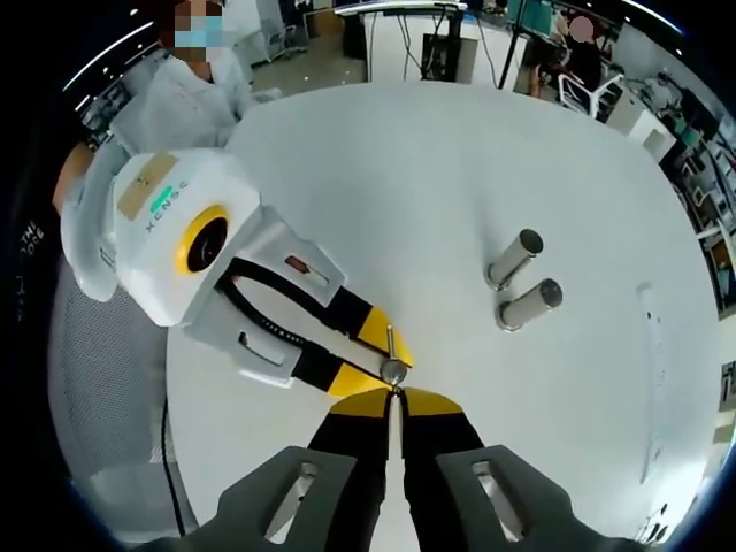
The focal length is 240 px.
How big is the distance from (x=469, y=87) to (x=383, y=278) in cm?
42.4

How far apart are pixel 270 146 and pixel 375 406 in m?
0.339

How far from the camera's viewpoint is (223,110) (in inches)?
17.83

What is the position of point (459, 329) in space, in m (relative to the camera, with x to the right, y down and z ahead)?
(0.060, 0.038, 0.182)

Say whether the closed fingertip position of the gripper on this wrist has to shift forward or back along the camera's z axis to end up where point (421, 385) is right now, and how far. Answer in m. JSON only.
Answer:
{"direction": "forward", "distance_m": 0.042}

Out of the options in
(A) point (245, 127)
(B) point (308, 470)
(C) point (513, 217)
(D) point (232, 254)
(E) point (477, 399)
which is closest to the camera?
(B) point (308, 470)

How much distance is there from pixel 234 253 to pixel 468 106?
39.6 centimetres

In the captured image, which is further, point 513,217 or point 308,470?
point 513,217

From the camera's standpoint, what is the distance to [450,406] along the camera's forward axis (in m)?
0.082

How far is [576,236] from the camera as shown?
0.691 ft

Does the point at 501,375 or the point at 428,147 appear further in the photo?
the point at 428,147

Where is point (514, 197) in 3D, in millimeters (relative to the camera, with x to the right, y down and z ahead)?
(145, -92, 229)

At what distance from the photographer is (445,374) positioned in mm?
170

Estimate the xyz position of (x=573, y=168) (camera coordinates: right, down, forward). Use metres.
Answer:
(0.288, -0.169, 0.254)

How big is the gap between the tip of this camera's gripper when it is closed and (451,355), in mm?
69

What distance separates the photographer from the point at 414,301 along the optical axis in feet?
0.629

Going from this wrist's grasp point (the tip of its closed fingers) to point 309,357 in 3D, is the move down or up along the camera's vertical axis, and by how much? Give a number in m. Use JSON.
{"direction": "up", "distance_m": 0.022}

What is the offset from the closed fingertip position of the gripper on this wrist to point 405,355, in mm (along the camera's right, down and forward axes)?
(10, -15, 21)

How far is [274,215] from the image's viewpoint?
11.9 centimetres

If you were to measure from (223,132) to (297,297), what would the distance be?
68.0cm

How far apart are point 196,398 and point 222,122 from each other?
0.693 meters

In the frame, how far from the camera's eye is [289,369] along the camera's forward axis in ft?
0.375

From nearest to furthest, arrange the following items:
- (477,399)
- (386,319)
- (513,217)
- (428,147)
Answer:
(386,319) < (477,399) < (513,217) < (428,147)

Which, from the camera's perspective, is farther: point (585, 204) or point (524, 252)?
point (585, 204)

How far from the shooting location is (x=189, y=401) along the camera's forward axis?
0.160 m

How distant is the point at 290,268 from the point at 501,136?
1.088 feet

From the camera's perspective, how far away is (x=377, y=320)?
13.7 cm
